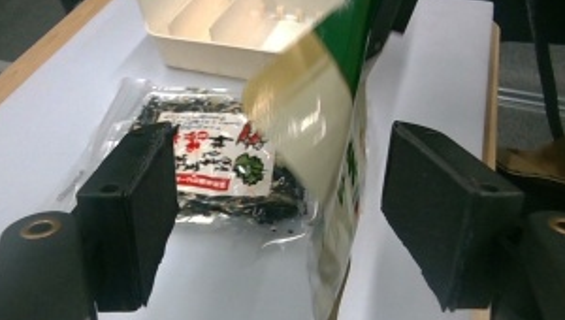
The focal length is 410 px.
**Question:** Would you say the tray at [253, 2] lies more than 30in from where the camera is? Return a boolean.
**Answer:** False

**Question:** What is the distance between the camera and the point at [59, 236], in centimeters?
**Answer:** 6.8cm.

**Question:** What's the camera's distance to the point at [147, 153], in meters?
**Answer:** 0.089m.

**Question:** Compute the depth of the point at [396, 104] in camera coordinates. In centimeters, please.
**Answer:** 41.6cm.

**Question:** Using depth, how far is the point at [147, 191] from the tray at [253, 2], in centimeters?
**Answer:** 45.1cm.

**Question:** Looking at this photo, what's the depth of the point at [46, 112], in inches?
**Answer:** 17.3in.

